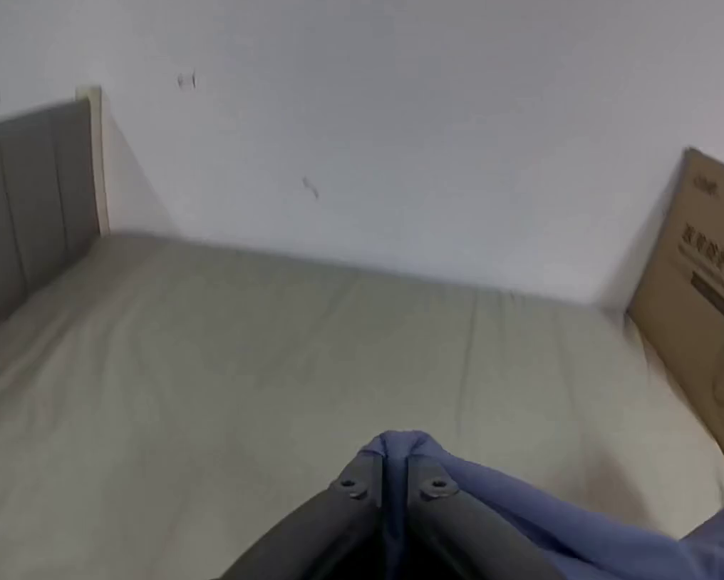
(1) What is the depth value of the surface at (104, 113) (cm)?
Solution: About 84.1 centimetres
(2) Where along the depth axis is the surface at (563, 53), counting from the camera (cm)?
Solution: About 72.5 centimetres
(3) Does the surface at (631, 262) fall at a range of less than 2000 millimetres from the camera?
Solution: Yep
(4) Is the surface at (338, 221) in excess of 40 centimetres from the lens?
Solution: Yep
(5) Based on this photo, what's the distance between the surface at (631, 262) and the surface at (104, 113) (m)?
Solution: About 1.475 metres
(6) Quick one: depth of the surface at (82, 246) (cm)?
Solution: About 92.1 centimetres
